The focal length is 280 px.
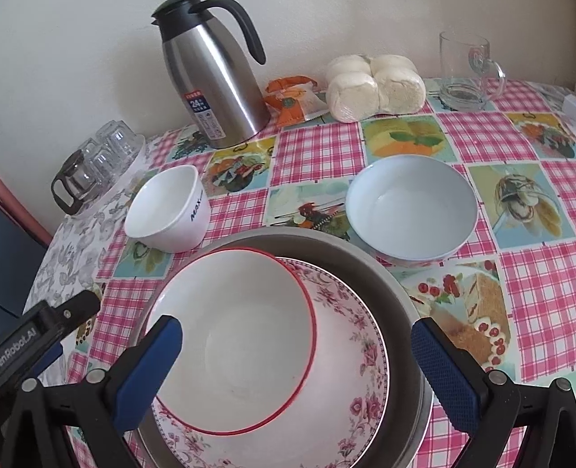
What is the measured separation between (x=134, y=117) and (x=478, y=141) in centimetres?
73.2

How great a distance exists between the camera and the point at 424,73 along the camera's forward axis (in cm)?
43.4

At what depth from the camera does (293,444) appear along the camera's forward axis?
0.483 ft

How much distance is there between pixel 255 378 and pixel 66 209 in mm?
608

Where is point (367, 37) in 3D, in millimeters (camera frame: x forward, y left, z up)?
(401, -145, 366)

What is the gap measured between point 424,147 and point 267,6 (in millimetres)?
374

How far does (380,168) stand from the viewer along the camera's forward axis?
242 mm

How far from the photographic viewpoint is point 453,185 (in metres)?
0.210

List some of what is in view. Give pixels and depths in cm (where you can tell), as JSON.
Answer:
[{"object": "steel basin", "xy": [396, 316], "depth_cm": 15.6}, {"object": "pale blue bowl", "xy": [412, 207], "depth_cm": 23.3}, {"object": "bench", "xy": [557, 280]}, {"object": "floral plate", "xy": [333, 436], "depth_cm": 14.1}, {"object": "red-rimmed bowl", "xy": [240, 341], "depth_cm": 19.9}]

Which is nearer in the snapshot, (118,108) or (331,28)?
(331,28)

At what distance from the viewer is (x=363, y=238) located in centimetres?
19.8

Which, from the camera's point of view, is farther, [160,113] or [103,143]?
[160,113]

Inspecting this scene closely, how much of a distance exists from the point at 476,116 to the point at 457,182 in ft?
0.701

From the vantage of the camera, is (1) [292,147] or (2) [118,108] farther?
(2) [118,108]

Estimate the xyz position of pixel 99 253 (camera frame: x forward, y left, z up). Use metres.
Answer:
(0.400, 0.330, -0.033)

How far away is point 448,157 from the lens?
0.931ft

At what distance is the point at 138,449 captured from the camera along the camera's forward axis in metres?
0.186

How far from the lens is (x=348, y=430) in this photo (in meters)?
0.139
